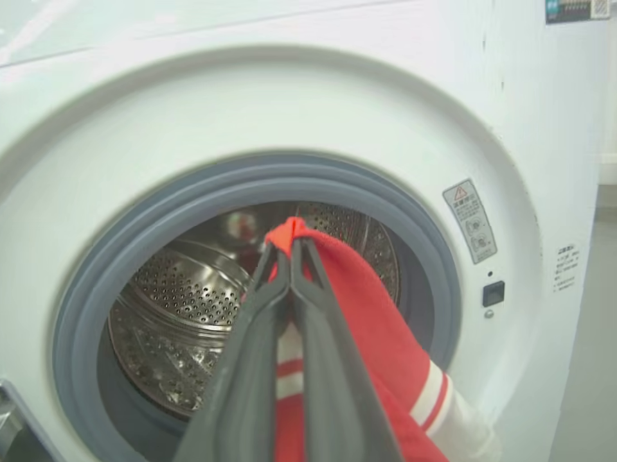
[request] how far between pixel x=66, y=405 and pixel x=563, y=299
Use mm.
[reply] 438 mm
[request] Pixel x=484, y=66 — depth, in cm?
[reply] Close to 21.3 cm.
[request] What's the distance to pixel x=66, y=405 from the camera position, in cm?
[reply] About 22.6 cm from the camera.
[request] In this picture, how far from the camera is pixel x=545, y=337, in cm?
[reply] Pixel x=545, y=337 sits about 32.2 cm away.
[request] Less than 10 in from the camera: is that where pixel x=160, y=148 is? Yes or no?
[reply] yes
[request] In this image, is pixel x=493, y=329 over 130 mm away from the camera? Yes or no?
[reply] yes
